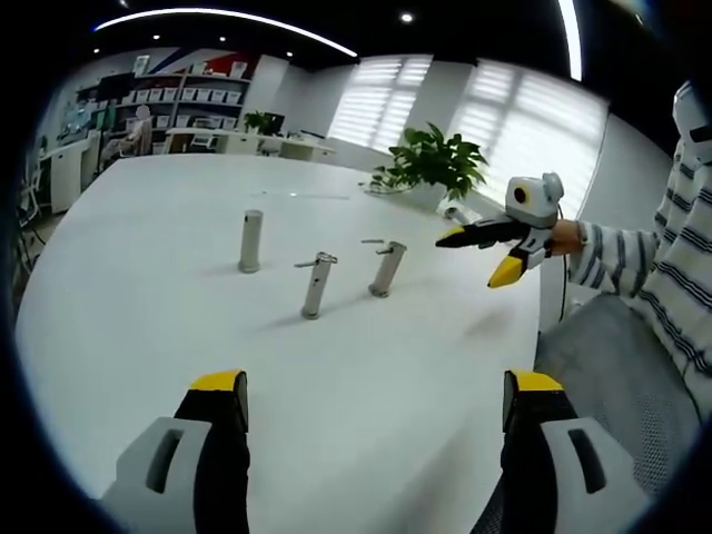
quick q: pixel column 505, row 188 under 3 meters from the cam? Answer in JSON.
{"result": true}

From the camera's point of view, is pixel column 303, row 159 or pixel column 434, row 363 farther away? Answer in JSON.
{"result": "pixel column 303, row 159"}

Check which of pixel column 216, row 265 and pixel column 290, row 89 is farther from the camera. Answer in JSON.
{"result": "pixel column 290, row 89"}

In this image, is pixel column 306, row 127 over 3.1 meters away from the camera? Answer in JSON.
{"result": true}

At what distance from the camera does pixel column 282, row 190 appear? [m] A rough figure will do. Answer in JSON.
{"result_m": 0.5}

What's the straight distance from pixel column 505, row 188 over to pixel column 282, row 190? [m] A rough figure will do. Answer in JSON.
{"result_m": 2.3}

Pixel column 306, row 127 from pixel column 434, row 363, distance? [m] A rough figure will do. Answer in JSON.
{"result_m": 5.1}

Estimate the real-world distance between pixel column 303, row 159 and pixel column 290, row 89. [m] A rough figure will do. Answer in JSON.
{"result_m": 2.7}

